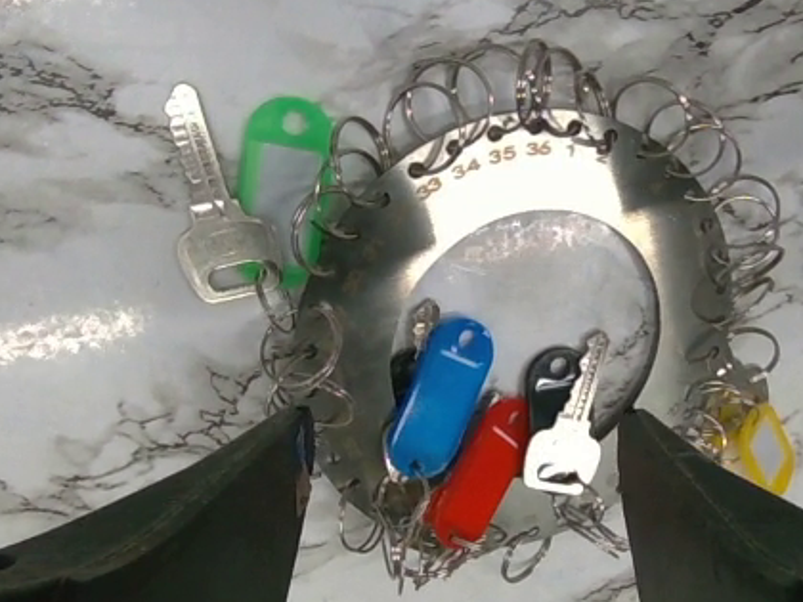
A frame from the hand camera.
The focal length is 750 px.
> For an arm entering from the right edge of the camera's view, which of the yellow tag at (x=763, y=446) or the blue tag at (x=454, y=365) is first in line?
the yellow tag
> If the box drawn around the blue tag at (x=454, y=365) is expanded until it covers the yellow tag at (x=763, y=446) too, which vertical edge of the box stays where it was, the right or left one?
left
